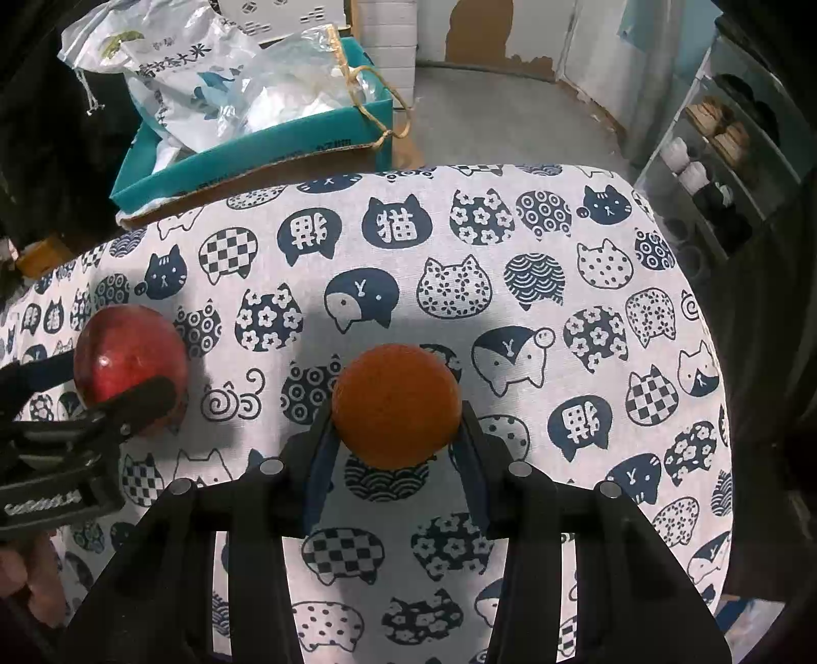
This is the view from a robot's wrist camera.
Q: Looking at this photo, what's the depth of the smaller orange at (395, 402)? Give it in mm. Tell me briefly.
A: The depth of the smaller orange at (395, 402) is 94 millimetres.
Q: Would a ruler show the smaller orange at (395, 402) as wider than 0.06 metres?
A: No
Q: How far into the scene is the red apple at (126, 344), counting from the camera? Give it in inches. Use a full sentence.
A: The distance between the lens and the red apple at (126, 344) is 4.1 inches.
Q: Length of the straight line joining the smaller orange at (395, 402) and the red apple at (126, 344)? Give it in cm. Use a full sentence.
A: Measured point to point, the smaller orange at (395, 402) and the red apple at (126, 344) are 12.2 centimetres apart.
